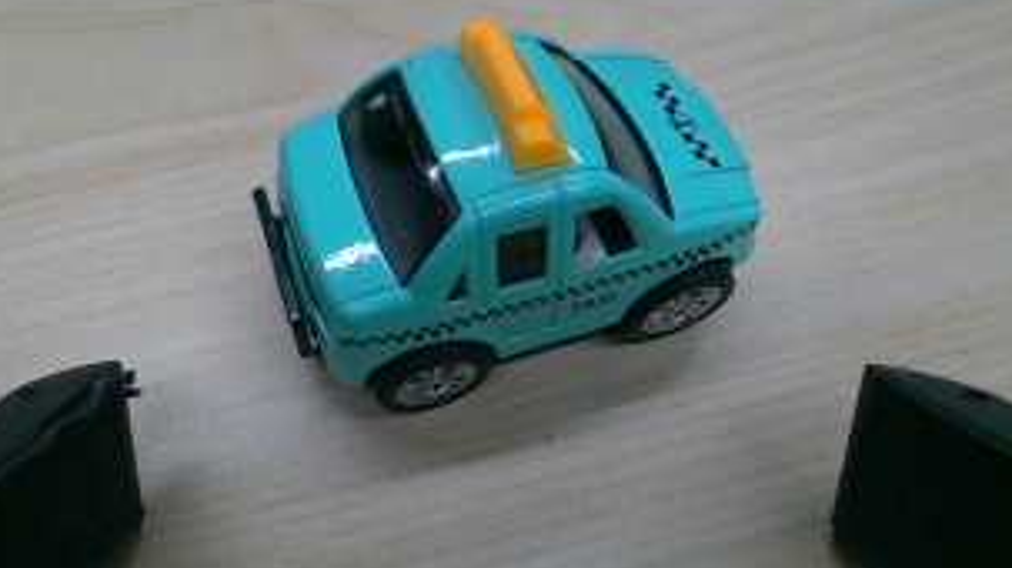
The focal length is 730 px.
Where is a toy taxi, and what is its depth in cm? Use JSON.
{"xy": [516, 225], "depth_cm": 8.2}
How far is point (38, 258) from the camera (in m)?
0.117
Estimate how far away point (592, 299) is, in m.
0.096
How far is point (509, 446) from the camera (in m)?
0.102
